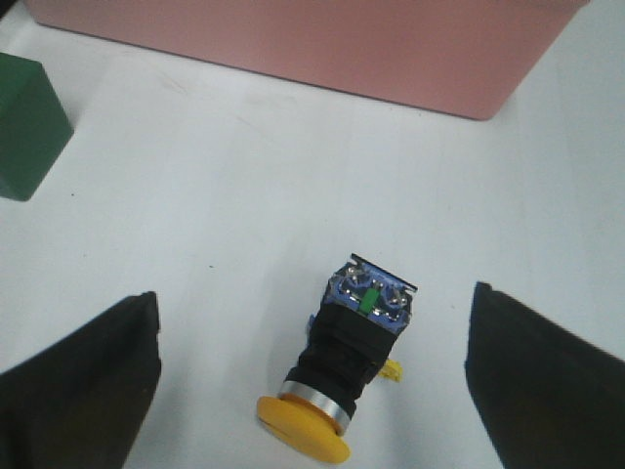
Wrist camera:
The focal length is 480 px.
Estimate the camera's range to the spot at (554, 397).
A. 141mm
B. 25mm
C. 79mm
D. 44mm
=> C. 79mm
Please tell me the depth of the spot at (400, 147) as seen from the camera.
A. 283mm
B. 712mm
C. 449mm
D. 1131mm
=> A. 283mm
What's the as-the-crow-flies distance from the spot at (400, 147) to the spot at (305, 48)?
A. 79mm
B. 53mm
C. 116mm
D. 36mm
=> A. 79mm
